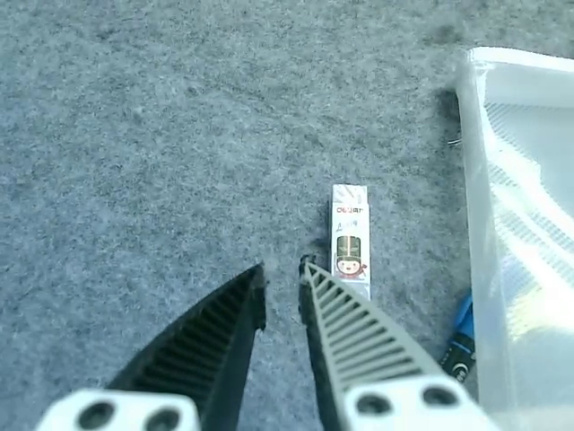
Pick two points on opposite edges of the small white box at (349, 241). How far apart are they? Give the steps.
Real span ≈ 1.6 cm
Edges: (331, 241), (369, 241)
Span in the image = 369 − 331 = 38 px
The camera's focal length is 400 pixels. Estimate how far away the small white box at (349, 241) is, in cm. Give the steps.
Depth = focal length × real span ÷ span in the image = 400 × 1.6 ÷ 38 = 16.8 cm
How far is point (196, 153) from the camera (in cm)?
20.0
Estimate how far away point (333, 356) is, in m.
0.088
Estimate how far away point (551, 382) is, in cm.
16.0
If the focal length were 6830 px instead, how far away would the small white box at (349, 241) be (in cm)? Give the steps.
Depth = focal length × real span ÷ span in the image = 6830 × 1.6 ÷ 38 = 287.6 cm
